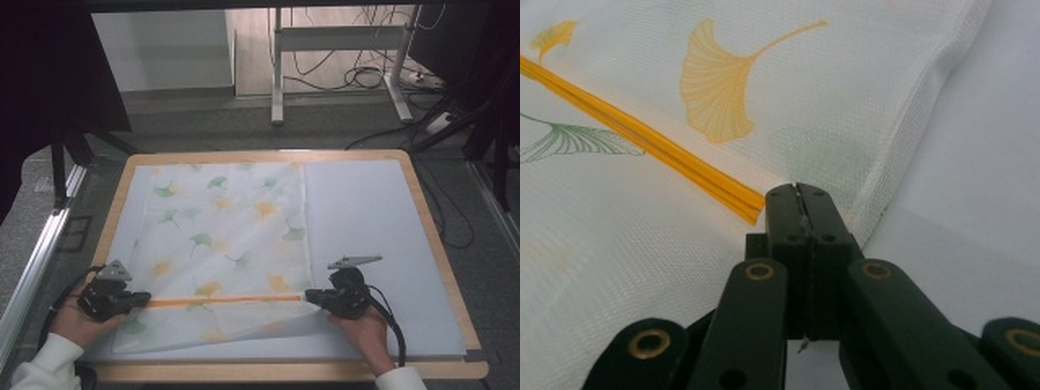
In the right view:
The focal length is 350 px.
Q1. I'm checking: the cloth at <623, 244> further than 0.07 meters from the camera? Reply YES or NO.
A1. YES

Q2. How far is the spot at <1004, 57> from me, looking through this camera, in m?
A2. I'd estimate 0.123 meters.

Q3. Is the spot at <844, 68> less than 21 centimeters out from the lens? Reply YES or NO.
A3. YES

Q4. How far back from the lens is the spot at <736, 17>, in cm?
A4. Depth: 16.6 centimeters.

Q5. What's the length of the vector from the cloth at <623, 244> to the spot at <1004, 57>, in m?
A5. Estimated: 0.151 meters.

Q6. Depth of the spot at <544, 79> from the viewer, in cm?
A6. It's about 19.8 centimeters away.

